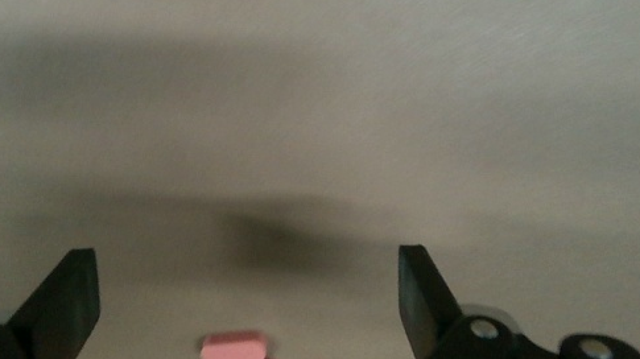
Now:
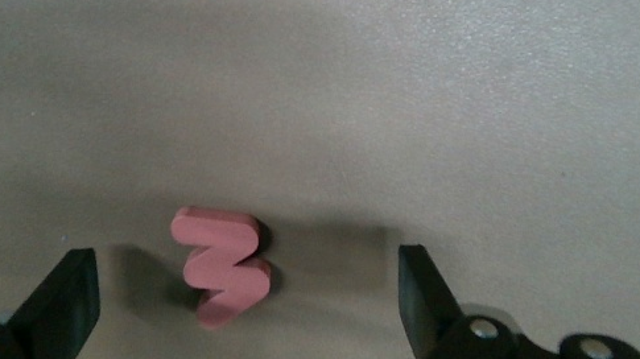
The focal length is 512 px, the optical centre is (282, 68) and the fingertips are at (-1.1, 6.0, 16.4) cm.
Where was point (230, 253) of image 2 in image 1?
out of view
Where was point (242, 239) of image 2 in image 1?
[253, 352]
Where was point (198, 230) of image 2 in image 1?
[221, 352]
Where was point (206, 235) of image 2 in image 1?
[227, 355]
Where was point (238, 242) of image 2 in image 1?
[251, 354]
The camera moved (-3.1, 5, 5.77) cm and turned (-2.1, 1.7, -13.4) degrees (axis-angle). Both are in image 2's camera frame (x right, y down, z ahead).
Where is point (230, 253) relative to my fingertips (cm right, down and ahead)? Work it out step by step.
In image 1: out of view, so can't triangulate
Depth by eye ≈ 15.0 cm
Right of the camera = (x - centre x) × depth / focal length = (230 - 282) × 15.0 / 512 = -1.5 cm
Down from the camera = (y - centre y) × depth / focal length = (253 - 68) × 15.0 / 512 = 5.4 cm
From the fingertips = (right, down, depth) - fingertips = (-1.5, 5.4, 15.0) - (-1.1, 6.0, 16.4) = (-0.4, -0.6, -1.4) cm
Between the fingers? yes
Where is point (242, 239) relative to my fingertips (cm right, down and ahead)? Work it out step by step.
In image 1: (253, 352)
Lens distortion: small
With the camera's turn undone = (253, 352) rotated by (2.1, -1.7, 13.4) degrees = (177, 313)
Shift in y = 313 - 239 = 74 px
Pixels from centre = 313 - 68 = 245 px
Depth = (focal length × move down - pixels from centre × move ahead) / shift = (512 × 5 - 245 × 5.77) / 74 = (2560 - 1413.65) / 74 = 1146.35 / 74 = 15.5 cm
Right of the camera = (x - centre x) × depth / focal length = (242 - 282) × 15.5 / 512 = -1.2 cm
Down from the camera = (y - centre y) × depth / focal length = (239 - 68) × 15.5 / 512 = 5.2 cm
From the fingertips = (right, down, depth) - fingertips = (-1.2, 5.2, 15.5) - (-1.1, 6.0, 16.4) = (-0.1, -0.8, -0.9) cm
Between the fingers? yes
